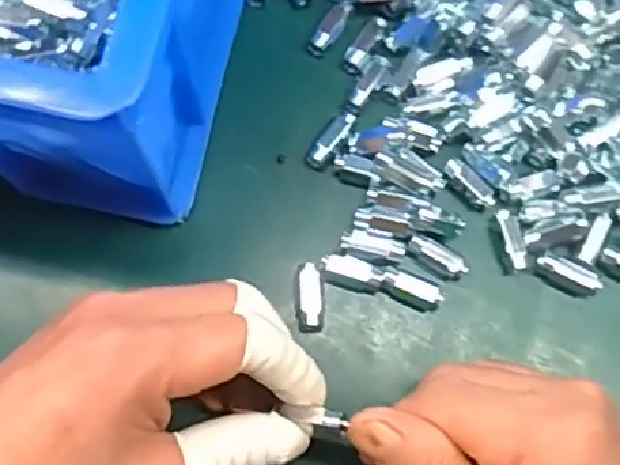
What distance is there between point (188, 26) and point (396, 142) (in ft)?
0.331

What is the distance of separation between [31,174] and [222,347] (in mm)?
127

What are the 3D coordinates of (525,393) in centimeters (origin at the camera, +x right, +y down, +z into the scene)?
(7.4, 5.5, 25.9)

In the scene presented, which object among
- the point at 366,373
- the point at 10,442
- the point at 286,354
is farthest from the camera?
the point at 366,373

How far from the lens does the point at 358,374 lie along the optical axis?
325 mm

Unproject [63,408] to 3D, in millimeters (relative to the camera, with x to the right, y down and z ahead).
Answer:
(-76, 55, 240)

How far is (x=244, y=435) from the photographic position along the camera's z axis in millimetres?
271

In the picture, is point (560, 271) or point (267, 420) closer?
point (267, 420)

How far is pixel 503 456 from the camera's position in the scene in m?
0.250

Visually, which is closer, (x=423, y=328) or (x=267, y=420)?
(x=267, y=420)

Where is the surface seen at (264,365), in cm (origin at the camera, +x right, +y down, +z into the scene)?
(-1.6, 4.5, 26.2)

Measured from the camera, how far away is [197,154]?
343 millimetres

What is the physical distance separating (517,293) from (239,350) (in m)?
0.142

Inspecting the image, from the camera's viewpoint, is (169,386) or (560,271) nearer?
(169,386)

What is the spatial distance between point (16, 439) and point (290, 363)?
0.090m

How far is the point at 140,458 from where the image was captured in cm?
24.9

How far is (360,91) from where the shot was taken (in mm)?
351

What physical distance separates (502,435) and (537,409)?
15 mm

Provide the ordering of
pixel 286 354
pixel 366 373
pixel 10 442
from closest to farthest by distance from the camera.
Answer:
pixel 10 442
pixel 286 354
pixel 366 373

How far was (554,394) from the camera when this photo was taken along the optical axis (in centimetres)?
25.7

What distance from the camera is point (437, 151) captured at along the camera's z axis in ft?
1.131

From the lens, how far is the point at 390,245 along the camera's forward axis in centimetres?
33.1

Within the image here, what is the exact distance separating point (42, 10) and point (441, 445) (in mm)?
218
